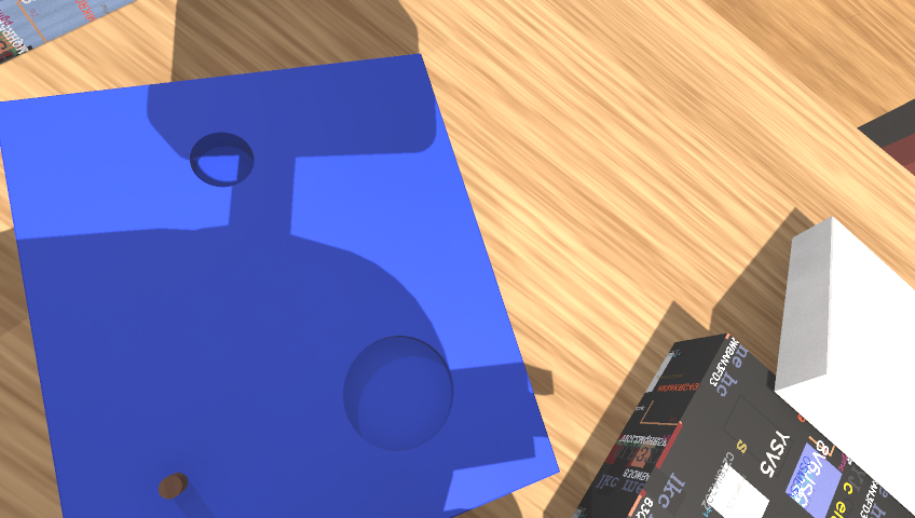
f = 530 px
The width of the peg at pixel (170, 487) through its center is 5 millimetres.
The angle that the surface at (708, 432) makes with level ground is 0°.
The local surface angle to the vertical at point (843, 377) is 71°.
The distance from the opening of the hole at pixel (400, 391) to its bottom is 3 millimetres.
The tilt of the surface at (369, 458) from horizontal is 0°.
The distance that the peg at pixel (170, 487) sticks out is 6 millimetres.
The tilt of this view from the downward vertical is 22°.
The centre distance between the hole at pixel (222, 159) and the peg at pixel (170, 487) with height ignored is 82 millimetres.
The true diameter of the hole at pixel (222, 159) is 16 millimetres.
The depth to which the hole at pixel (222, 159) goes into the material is 8 millimetres.
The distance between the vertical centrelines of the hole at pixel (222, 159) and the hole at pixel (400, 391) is 79 millimetres.
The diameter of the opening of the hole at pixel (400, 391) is 30 millimetres.
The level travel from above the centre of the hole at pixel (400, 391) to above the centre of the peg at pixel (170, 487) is 55 millimetres.
